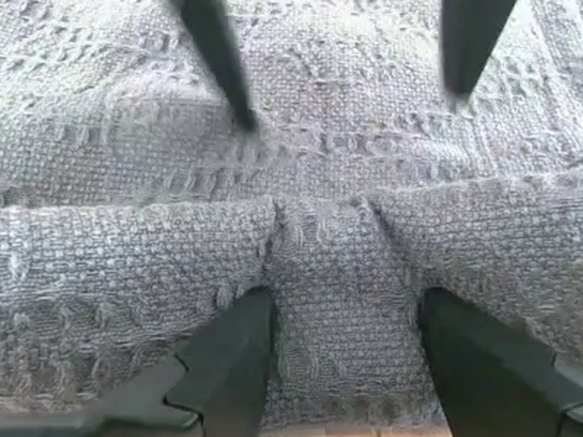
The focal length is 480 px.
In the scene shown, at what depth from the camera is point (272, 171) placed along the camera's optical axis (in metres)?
0.136

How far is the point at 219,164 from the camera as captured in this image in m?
0.136

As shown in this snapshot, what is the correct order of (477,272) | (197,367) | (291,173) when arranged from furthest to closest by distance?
(291,173) > (477,272) > (197,367)

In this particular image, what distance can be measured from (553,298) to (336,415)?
0.053 m

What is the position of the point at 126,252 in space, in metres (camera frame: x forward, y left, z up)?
(0.100, 0.034, -0.007)

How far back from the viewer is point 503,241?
0.097 metres

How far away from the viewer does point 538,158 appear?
0.143m

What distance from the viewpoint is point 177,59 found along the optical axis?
0.518 feet

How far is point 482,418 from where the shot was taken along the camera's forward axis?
7.6cm

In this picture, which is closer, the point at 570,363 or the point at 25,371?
the point at 570,363

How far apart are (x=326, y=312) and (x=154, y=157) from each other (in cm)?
6.7

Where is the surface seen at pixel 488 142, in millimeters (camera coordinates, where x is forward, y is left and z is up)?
(146, -62, 24)

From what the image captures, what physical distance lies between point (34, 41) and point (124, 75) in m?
0.033

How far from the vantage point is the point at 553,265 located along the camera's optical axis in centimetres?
9.6

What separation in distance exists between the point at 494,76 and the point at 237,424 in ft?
0.474

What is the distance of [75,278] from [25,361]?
0.81 inches

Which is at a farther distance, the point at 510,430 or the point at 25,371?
the point at 25,371

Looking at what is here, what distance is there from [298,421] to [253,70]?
10.9cm

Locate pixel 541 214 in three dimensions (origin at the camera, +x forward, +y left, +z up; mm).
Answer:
(98, -53, 1)

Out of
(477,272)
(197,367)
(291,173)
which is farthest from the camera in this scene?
(291,173)

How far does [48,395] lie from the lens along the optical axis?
101 mm

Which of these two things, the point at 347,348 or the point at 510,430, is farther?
the point at 347,348

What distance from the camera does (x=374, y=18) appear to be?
176mm
